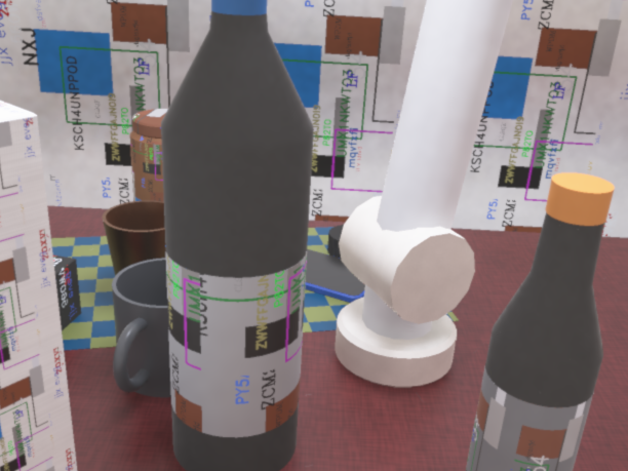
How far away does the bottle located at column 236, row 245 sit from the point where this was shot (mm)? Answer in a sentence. The depth is 398 mm.
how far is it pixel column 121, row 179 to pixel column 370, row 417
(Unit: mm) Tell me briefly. approx 755 mm
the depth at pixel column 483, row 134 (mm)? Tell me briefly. Around 1128 mm.
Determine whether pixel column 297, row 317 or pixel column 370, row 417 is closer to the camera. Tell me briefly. pixel column 297, row 317
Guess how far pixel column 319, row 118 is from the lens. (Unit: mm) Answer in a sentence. The depth is 1120 mm.
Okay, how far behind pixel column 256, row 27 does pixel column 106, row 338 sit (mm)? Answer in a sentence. It's 240 mm farther away.
